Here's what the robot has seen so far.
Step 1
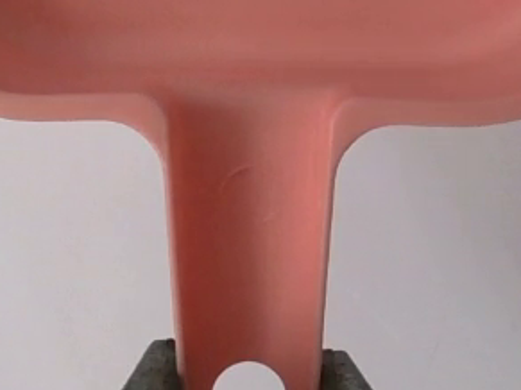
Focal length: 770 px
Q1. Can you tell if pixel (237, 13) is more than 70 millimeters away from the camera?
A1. yes

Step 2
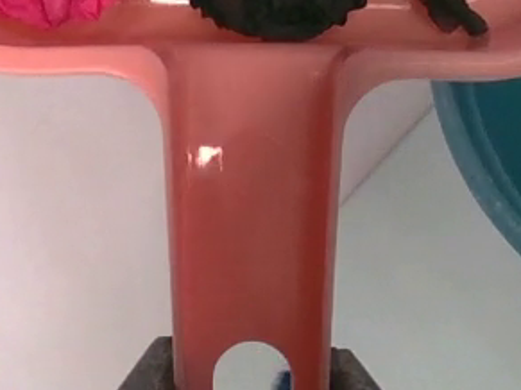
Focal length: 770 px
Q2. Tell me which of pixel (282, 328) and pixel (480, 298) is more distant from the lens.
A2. Between pixel (282, 328) and pixel (480, 298), the one lying at greater depth is pixel (480, 298).

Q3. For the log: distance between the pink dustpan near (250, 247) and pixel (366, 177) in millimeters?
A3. The direct distance between the pink dustpan near (250, 247) and pixel (366, 177) works out to 465 millimeters.

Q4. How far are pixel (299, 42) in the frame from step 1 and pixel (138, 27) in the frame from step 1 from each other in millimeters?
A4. The distance of pixel (299, 42) in the frame from step 1 from pixel (138, 27) in the frame from step 1 is about 29 millimeters.

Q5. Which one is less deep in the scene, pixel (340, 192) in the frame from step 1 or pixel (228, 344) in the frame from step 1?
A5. Measured from the camera, the closer of pixel (340, 192) in the frame from step 1 and pixel (228, 344) in the frame from step 1 is pixel (228, 344) in the frame from step 1.

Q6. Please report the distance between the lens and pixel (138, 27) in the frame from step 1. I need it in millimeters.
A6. Looking through the camera, pixel (138, 27) in the frame from step 1 is about 140 millimeters away.

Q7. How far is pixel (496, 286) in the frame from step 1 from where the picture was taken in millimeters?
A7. Relative to the camera, pixel (496, 286) in the frame from step 1 sits at a depth of 441 millimeters.

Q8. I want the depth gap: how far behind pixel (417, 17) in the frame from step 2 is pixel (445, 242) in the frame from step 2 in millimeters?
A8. Depth-wise, pixel (445, 242) in the frame from step 2 exceeds pixel (417, 17) in the frame from step 2 by 369 millimeters.

